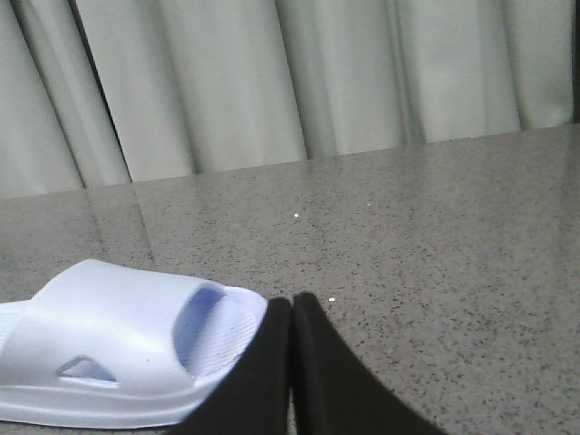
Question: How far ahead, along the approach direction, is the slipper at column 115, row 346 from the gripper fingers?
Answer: Roughly 3.3 inches ahead of the tips.

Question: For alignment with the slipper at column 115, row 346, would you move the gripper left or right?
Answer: I'd say left.

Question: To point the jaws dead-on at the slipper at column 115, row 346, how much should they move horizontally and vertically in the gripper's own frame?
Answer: Move the gripper 3.4 inches to the left and 2.7 inches down.

